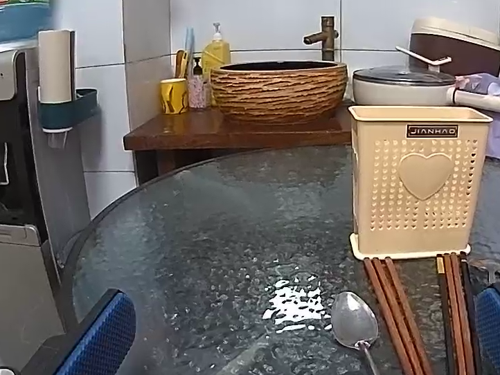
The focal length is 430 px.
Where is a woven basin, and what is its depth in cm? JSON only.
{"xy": [278, 90], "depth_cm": 101.9}
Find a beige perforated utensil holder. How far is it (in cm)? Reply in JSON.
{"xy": [416, 183], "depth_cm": 41.6}
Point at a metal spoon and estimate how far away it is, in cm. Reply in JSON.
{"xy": [370, 367], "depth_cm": 29.1}
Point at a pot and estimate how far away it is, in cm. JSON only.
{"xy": [400, 86], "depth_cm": 100.3}
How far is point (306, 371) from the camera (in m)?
0.291
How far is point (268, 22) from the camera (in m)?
1.376
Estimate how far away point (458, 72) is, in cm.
118.8
